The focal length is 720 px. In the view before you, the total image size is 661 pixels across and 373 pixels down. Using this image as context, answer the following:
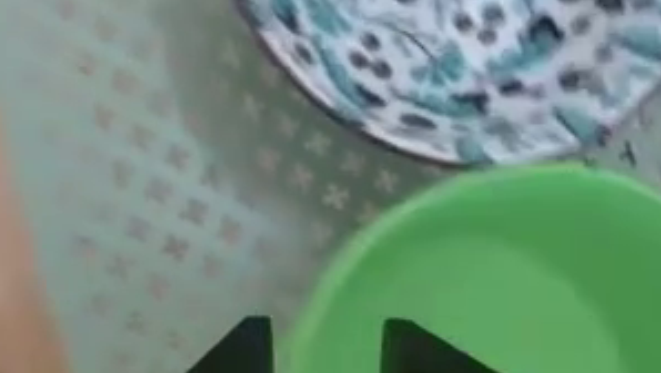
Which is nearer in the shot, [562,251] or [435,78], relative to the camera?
[562,251]

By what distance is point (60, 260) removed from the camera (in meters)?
0.312

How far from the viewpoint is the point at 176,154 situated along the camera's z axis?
1.092 feet

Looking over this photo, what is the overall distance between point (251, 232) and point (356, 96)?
0.172 m

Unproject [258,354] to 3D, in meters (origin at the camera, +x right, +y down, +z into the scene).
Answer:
(-0.009, 0.021, 0.090)

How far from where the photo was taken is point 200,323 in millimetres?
325

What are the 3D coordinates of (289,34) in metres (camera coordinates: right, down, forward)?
(-0.010, -0.034, 0.166)

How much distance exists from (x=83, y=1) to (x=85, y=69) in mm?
33

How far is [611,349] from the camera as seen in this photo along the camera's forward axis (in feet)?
0.649

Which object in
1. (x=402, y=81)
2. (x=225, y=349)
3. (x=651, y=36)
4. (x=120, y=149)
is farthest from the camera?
(x=120, y=149)

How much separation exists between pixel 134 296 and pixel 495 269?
7.33 inches

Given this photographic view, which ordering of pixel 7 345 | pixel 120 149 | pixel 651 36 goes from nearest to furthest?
pixel 651 36 → pixel 7 345 → pixel 120 149

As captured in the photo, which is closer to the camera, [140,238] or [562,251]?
[562,251]

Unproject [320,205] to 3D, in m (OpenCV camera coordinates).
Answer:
(-0.006, 0.009, 0.348)

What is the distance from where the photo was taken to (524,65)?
207 mm

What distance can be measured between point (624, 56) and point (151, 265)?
21.7 centimetres

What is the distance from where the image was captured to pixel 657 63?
0.182 metres

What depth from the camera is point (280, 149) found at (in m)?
0.347

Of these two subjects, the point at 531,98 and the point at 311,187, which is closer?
the point at 531,98

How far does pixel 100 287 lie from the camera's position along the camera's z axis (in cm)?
31.5

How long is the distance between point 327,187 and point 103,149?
0.107m

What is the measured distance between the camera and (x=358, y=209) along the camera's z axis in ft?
1.156

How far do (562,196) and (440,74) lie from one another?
55 mm
